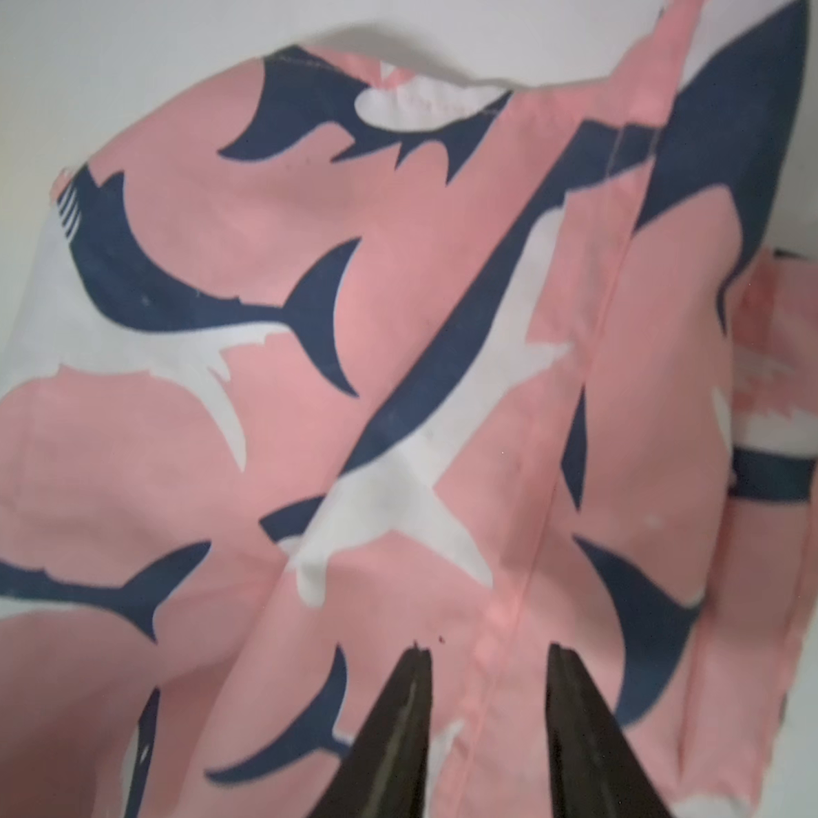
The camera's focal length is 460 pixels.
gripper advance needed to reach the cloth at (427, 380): 2.5in.
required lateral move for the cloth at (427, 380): Left.
